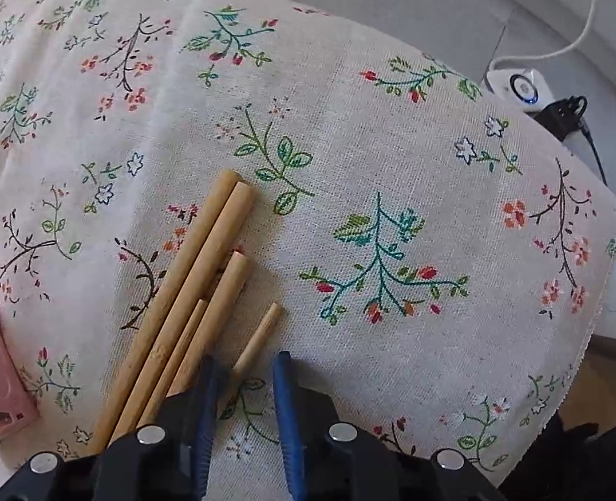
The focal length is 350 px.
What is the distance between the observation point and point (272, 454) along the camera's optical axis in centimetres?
11.3

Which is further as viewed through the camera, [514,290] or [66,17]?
[66,17]

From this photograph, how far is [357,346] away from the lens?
4.57 inches

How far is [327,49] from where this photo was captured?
0.127 m

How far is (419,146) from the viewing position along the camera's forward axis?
121mm

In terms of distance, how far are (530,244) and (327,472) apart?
0.346 feet

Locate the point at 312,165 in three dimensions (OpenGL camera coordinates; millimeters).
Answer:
(2, 30, -123)

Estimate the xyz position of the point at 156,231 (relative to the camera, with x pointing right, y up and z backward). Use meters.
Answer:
(-0.057, 0.008, -0.124)

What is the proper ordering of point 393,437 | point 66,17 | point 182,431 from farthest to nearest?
point 66,17, point 393,437, point 182,431

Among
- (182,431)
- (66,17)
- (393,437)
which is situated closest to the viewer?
(182,431)

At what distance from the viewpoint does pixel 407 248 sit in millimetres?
118

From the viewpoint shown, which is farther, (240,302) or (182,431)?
(240,302)

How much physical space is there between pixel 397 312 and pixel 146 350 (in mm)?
91

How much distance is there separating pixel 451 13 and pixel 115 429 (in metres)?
0.599

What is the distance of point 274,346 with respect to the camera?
0.385 feet

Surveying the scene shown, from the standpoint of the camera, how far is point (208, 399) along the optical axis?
89 mm

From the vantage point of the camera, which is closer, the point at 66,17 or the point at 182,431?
the point at 182,431

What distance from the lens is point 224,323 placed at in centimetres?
11.8

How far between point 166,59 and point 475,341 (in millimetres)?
167

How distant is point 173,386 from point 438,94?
0.148 m

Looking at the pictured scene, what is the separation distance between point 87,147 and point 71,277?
0.059 meters

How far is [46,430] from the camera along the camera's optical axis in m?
0.119

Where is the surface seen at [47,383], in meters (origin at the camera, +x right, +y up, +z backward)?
(-0.117, -0.060, -0.121)
